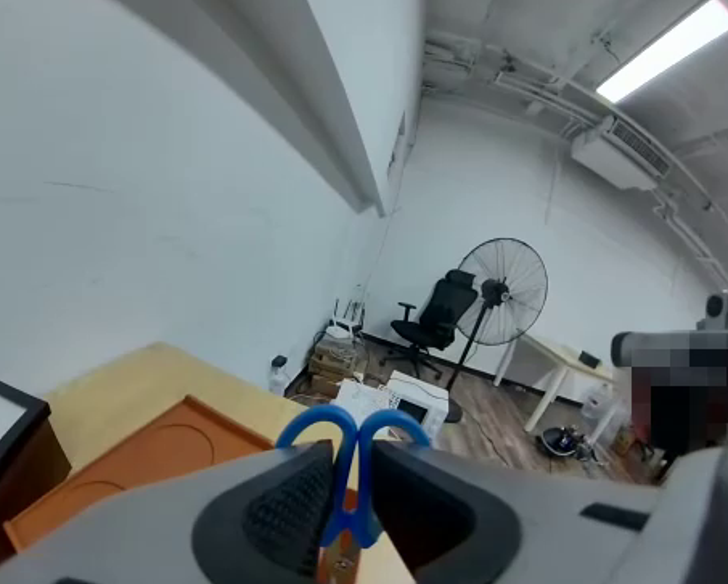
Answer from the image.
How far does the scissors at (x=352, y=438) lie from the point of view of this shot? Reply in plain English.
The distance from the camera to the scissors at (x=352, y=438) is 9 cm.
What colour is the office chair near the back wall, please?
Black
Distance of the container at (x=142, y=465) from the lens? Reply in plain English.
Measured from the camera, the container at (x=142, y=465) is 14 cm away.
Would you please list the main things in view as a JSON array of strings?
["scissors", "gripper fingers", "tray", "table", "office chair", "pedestal fan", "desk", "air conditioner", "ceiling light"]
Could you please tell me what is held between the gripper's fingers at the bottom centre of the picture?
A pair of scissors
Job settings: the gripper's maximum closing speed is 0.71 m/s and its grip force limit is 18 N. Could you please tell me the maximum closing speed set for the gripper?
The gripper's maximum closing speed is set to 0.71 m/s.
